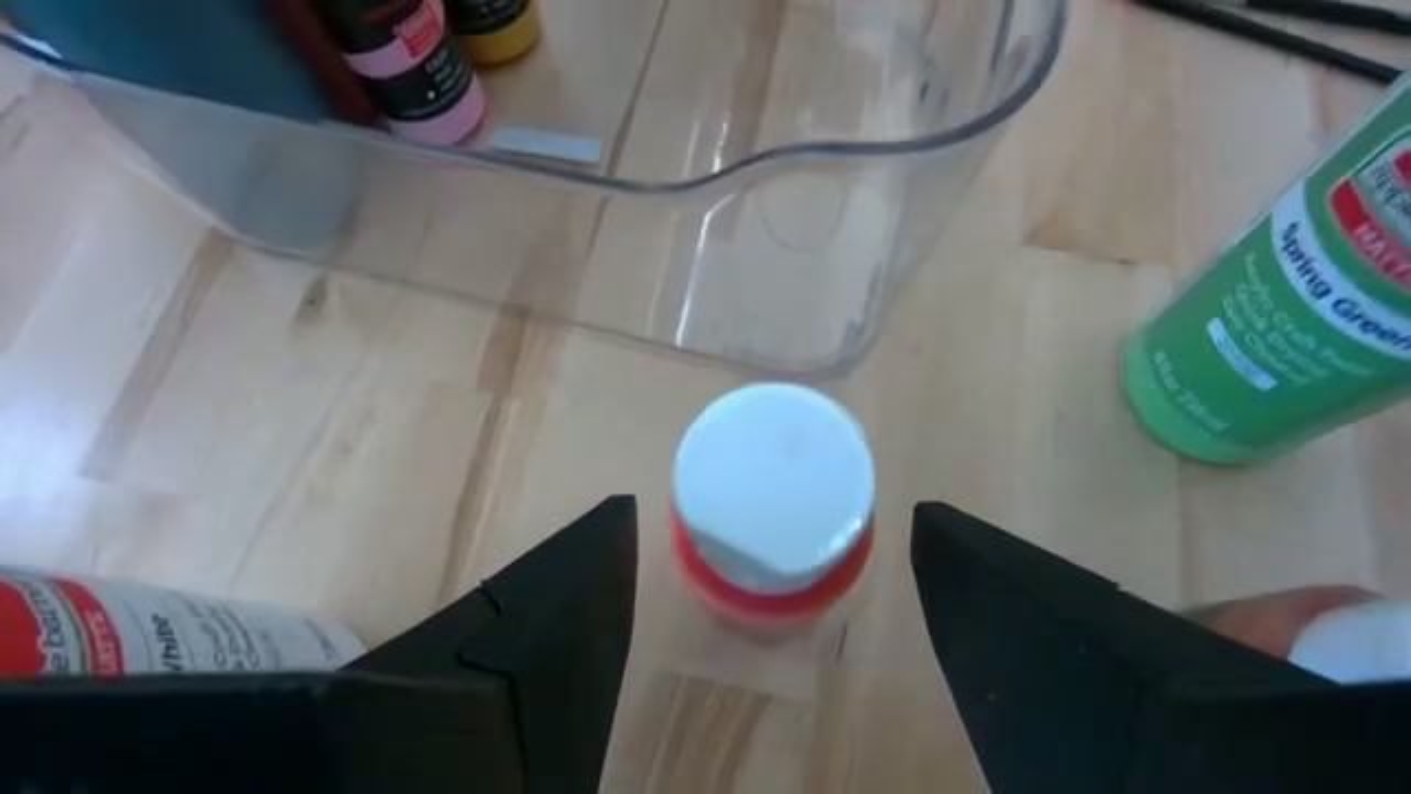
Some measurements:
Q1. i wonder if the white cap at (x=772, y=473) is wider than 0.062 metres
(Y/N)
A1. N.

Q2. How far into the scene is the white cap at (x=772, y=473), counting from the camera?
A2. 0.093 metres.

